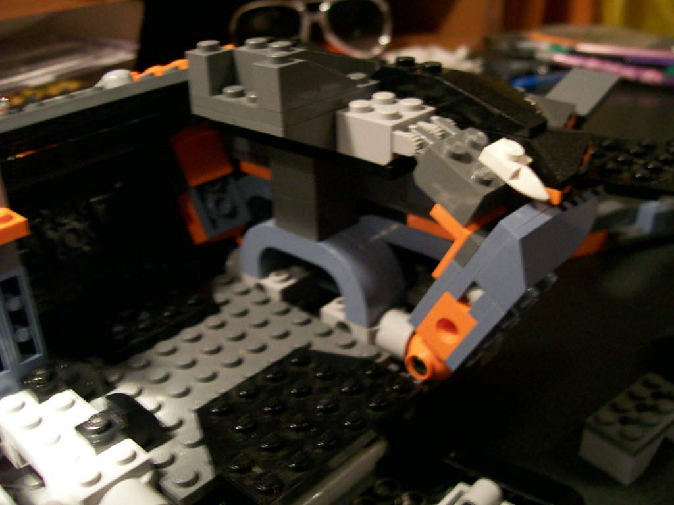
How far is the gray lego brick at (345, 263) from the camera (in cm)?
19.3
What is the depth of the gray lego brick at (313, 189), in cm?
18.3
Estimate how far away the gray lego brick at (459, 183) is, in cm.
15.0
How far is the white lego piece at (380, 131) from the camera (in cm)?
15.7
